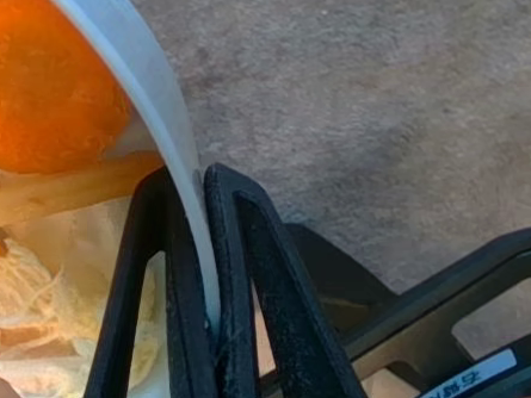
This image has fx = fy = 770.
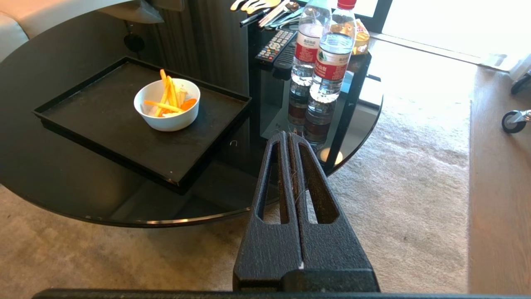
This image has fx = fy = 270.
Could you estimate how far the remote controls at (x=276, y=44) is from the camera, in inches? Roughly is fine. Maybe 28 inches.
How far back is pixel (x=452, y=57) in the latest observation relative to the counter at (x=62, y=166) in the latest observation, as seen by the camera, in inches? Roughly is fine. 46 inches.
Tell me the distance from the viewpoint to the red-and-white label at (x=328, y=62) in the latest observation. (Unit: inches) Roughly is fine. Looks like 20 inches.
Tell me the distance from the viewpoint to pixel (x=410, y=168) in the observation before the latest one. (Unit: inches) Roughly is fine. Roughly 31 inches from the viewpoint.
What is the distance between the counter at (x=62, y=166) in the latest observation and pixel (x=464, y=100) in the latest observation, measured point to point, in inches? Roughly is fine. Somewhere around 65 inches.
